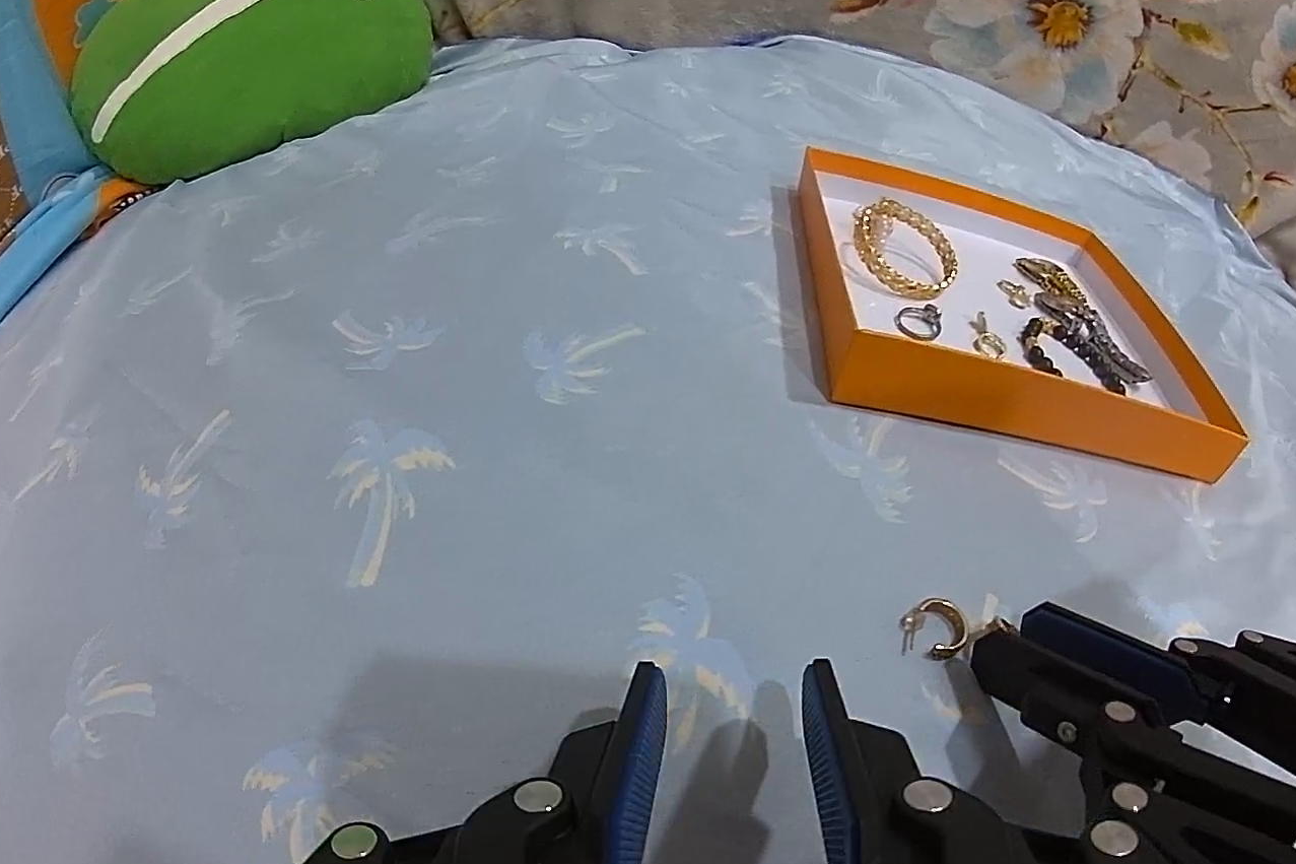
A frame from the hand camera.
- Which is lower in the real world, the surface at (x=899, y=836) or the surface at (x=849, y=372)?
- The surface at (x=849, y=372).
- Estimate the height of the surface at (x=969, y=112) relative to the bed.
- Approximately 4.9 centimeters.
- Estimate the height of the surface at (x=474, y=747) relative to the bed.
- Approximately 0.0 centimeters.
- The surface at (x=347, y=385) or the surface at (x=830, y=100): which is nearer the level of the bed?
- The surface at (x=347, y=385).
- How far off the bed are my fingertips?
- Approximately 1.6 centimeters.
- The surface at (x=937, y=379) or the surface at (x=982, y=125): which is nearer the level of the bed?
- The surface at (x=937, y=379).
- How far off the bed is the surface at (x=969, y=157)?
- Approximately 1.9 centimeters.
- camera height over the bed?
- Approximately 13.8 centimeters.
